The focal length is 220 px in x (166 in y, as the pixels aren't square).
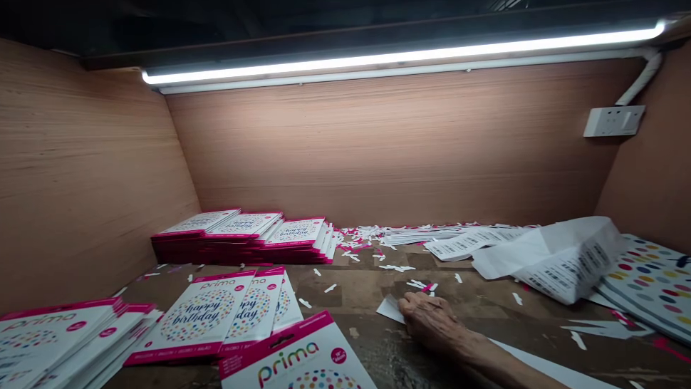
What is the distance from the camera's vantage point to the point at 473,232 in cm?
63.7

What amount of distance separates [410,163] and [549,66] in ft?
1.414

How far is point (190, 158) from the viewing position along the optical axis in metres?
0.637

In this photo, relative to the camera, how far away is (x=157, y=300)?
1.454 ft

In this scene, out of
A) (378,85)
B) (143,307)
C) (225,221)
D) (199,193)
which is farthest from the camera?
(199,193)

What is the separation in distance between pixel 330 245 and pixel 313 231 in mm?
71

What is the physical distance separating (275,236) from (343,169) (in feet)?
1.014

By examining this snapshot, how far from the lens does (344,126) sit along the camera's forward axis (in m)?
0.600

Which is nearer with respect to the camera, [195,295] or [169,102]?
[195,295]

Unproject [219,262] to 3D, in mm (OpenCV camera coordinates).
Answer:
(-315, 223, 555)

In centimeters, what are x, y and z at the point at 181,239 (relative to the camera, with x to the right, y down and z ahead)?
(-40.7, 14.6, 53.9)

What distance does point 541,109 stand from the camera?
1.924ft

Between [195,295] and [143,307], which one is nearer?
[143,307]

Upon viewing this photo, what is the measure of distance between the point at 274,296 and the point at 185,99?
68.1cm

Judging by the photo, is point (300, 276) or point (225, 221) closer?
point (300, 276)

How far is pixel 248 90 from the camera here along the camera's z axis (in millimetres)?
551

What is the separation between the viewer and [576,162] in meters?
0.658

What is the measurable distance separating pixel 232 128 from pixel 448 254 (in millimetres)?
713

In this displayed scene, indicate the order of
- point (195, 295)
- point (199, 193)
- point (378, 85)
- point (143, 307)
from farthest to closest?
point (199, 193), point (378, 85), point (195, 295), point (143, 307)

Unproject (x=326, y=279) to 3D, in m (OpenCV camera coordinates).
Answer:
(-0.043, 0.243, 0.499)

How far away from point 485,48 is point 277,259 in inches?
31.59

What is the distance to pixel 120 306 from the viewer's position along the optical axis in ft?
1.137

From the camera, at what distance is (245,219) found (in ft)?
2.099
